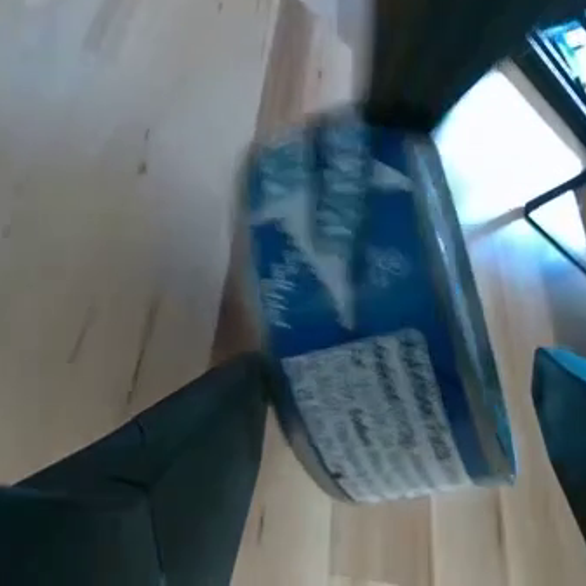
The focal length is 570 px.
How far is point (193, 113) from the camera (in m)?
0.172
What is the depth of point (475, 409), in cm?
8.6
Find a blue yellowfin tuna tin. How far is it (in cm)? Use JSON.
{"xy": [388, 393], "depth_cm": 8.6}
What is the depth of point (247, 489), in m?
0.092
